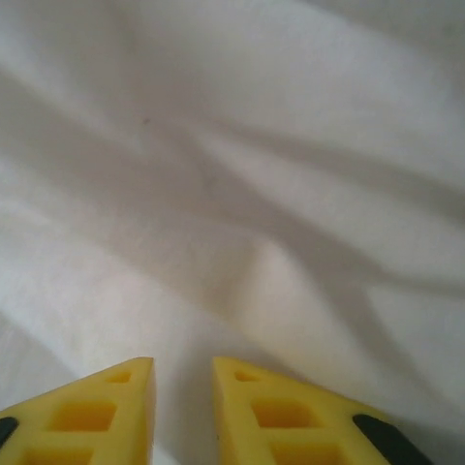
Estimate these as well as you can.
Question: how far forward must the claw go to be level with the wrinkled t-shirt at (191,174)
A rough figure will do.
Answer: The wrinkled t-shirt at (191,174) is 8 centimeters ahead.

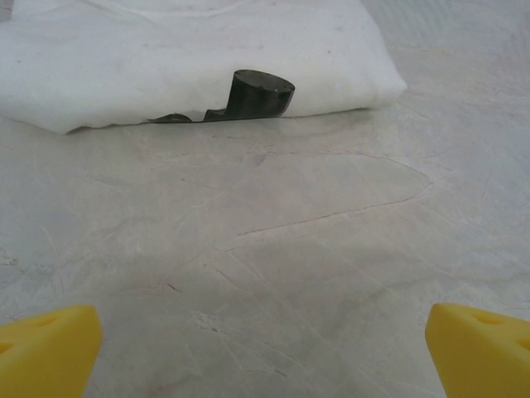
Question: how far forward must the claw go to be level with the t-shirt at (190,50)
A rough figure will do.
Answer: The t-shirt at (190,50) is 14 centimeters ahead.

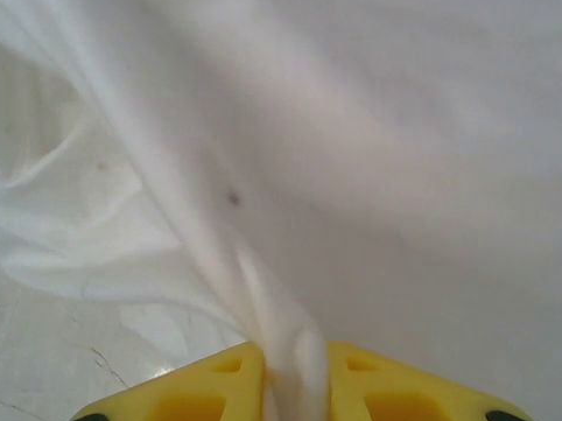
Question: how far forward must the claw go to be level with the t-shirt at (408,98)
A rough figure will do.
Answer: The t-shirt at (408,98) is 10 centimeters ahead.

